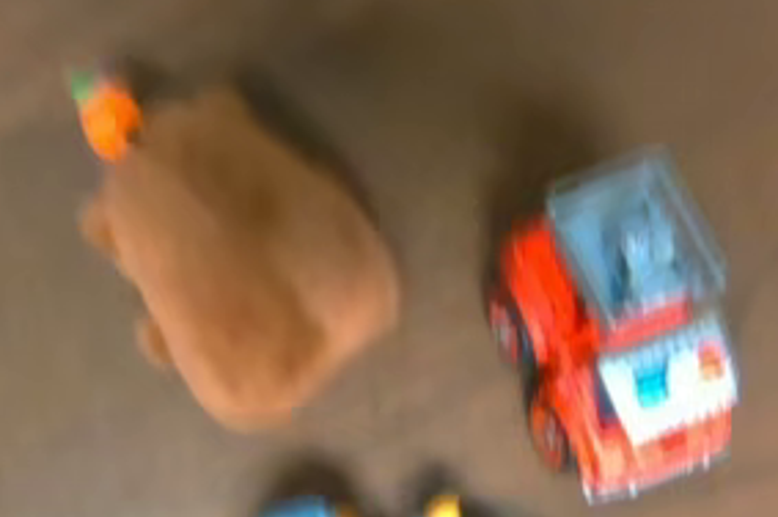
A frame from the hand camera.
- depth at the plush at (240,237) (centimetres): 27.3
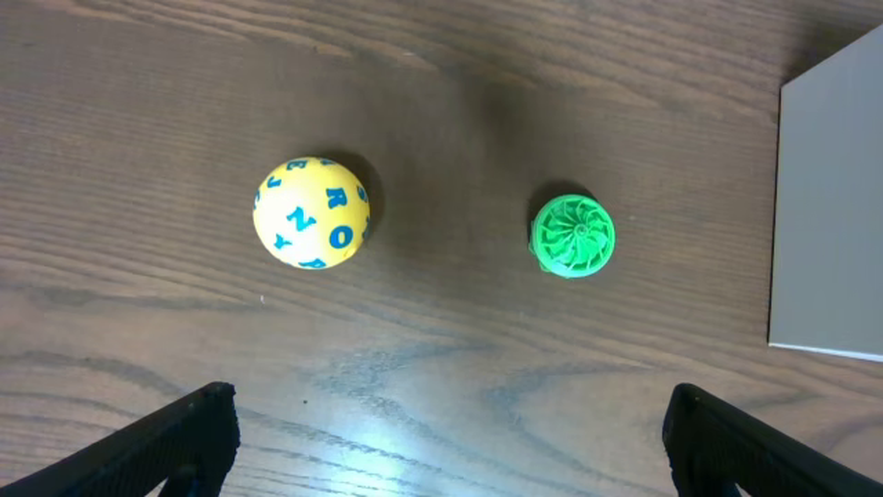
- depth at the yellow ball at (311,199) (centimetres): 23.7
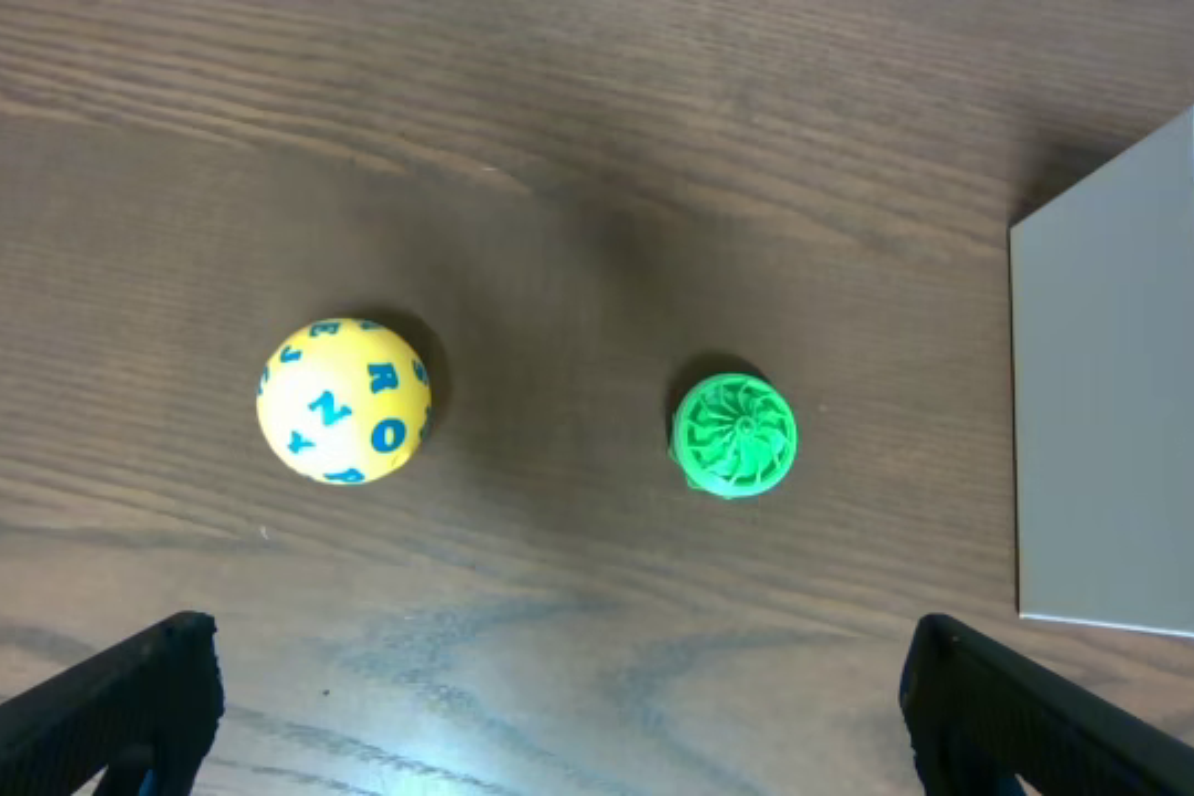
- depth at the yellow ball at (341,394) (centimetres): 25.6
